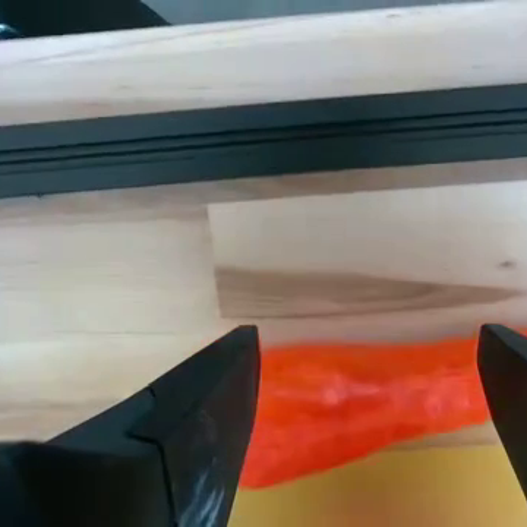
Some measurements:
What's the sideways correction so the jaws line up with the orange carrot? Right: 1.1in
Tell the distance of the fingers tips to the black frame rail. 2.4in
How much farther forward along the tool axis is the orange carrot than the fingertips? 1.3in
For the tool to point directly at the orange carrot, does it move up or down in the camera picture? Down
